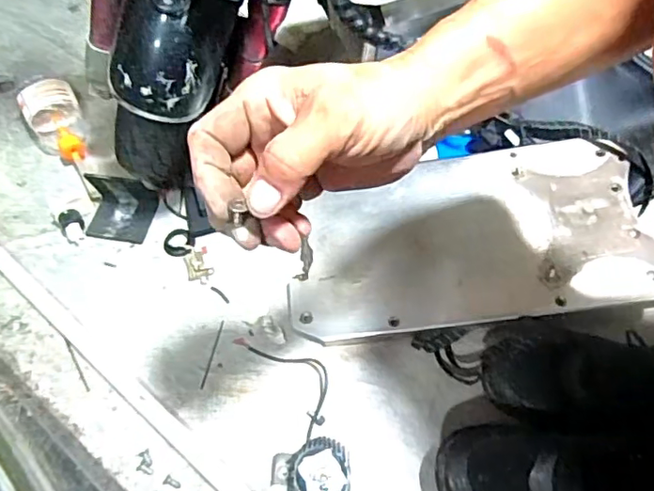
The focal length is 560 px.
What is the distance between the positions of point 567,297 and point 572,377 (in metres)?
0.10

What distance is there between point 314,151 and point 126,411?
44.9 cm

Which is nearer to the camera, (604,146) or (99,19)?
(99,19)

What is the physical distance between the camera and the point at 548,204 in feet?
2.23

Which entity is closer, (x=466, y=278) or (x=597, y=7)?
(x=597, y=7)

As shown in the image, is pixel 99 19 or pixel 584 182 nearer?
pixel 99 19

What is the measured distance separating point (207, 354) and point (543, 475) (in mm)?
366

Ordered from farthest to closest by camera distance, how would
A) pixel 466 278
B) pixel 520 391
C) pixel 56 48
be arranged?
pixel 56 48, pixel 466 278, pixel 520 391

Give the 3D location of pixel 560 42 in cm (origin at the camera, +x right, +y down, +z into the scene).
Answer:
(13.3, -11.5, 32.1)

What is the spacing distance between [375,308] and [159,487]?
29.6 cm

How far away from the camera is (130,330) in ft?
2.15

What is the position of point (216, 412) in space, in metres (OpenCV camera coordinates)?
(-0.120, 0.182, 0.603)

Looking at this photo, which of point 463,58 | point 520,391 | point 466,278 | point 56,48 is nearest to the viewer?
point 463,58

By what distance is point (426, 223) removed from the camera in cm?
68.2

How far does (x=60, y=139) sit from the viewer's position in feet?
2.54

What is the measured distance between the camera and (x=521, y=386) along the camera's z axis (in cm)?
57.1

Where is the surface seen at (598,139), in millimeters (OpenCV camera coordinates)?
(339, -132, 705)

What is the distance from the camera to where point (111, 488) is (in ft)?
1.83

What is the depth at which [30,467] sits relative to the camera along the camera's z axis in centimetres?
48.9

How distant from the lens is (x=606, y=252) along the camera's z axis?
2.093ft

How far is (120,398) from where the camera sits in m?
0.61

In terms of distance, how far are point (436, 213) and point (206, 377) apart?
336 mm

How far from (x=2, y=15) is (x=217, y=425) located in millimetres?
871
